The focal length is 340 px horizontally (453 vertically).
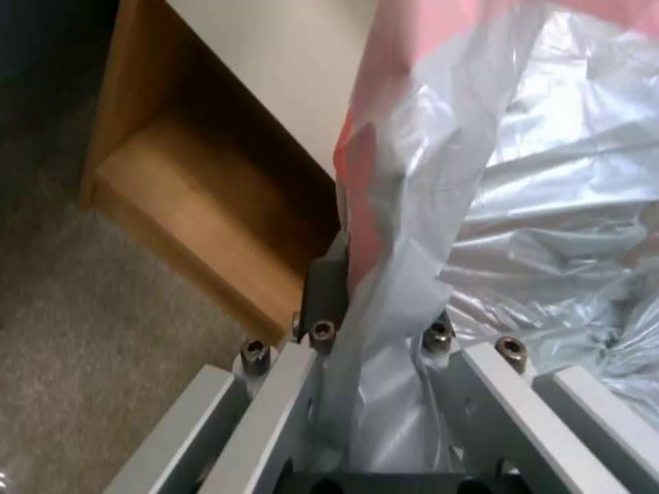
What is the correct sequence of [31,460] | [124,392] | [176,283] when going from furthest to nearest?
[176,283] → [124,392] → [31,460]

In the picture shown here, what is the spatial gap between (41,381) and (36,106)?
0.294m

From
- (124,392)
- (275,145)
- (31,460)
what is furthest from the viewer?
(275,145)

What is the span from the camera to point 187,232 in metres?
0.458

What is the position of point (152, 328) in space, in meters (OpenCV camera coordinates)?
(-0.243, 0.085, 0.457)

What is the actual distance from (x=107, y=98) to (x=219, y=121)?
0.757 ft

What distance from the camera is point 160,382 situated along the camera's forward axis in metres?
0.442

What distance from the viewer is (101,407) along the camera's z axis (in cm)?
39.4

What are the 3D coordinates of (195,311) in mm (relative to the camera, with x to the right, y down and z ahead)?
(-198, 73, 495)

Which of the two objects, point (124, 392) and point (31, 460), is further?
point (124, 392)

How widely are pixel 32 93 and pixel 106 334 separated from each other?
0.937 feet

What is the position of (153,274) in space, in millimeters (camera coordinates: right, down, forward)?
(-254, 30, 483)

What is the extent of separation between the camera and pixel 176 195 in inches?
18.43

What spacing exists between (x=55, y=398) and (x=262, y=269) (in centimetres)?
27.1

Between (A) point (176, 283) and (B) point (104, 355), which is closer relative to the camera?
(B) point (104, 355)

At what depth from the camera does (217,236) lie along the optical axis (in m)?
0.487

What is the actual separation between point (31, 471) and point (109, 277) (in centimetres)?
17.9

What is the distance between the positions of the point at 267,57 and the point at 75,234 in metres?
0.343

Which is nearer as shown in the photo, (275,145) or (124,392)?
(124,392)

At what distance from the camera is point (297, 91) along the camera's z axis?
0.967 ft

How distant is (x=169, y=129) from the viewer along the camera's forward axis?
1.647 ft

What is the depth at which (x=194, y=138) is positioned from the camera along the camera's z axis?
1.724 ft

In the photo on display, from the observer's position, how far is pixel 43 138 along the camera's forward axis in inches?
18.05
